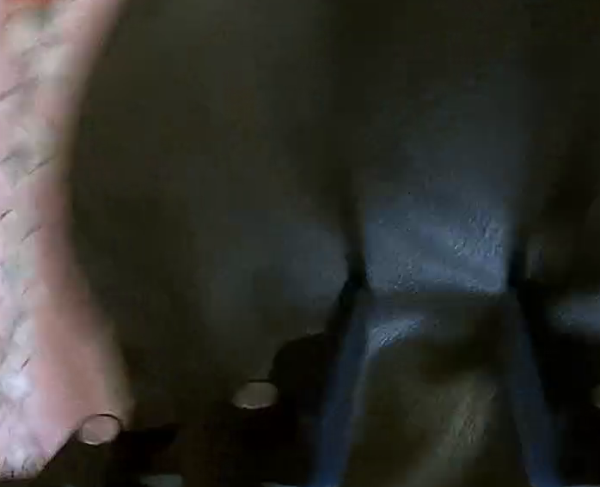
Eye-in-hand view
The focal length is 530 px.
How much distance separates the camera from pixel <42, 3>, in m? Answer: The depth is 0.284 m.
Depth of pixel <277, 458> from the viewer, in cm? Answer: That's 7.6 cm.
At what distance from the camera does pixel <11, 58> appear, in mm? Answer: Close to 328 mm.
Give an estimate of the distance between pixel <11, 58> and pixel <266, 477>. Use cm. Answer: Best guess: 36.6 cm.
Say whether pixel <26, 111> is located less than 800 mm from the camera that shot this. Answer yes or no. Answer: yes
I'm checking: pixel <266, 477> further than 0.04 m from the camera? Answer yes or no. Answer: yes
